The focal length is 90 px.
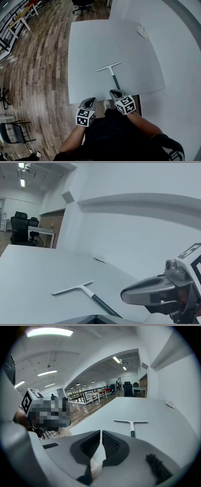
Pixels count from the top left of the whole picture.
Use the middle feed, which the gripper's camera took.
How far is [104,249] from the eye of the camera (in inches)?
48.06

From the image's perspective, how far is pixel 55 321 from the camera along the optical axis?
0.618 ft

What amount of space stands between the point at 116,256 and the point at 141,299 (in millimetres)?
931

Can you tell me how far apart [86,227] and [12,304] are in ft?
4.88

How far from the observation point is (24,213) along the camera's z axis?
6.980ft

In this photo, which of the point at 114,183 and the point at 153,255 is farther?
the point at 114,183

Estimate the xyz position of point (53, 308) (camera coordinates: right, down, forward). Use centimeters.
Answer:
(-15.0, 19.9, 23.2)

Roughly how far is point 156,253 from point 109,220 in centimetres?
71.8

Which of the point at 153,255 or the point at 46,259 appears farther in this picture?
the point at 153,255

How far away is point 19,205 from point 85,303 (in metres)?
6.71

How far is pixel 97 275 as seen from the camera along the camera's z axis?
0.62 m

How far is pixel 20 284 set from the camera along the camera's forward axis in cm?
28.3

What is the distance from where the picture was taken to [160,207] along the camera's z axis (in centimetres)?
82.7

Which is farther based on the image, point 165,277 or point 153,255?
point 153,255

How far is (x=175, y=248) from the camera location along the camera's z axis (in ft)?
2.21

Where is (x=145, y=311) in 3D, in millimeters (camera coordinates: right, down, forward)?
(224, 310, 349)

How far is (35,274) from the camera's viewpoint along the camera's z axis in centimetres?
39.1

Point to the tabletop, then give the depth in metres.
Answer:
(109, 284), 0.524 metres
